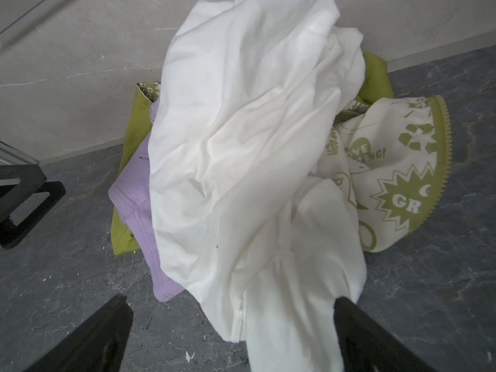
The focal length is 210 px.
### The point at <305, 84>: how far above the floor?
approx. 11.3 cm

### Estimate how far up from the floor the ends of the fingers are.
approx. 14.7 cm

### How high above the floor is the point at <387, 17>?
approx. 4.7 cm

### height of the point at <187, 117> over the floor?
approx. 12.5 cm

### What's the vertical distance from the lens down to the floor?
approx. 24.6 cm

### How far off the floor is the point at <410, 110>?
approx. 6.7 cm

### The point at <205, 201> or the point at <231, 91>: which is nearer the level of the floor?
the point at <205, 201>

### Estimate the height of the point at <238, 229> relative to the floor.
approx. 9.4 cm

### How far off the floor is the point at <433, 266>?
approx. 0.0 cm

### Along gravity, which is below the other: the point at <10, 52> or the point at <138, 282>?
the point at <138, 282>

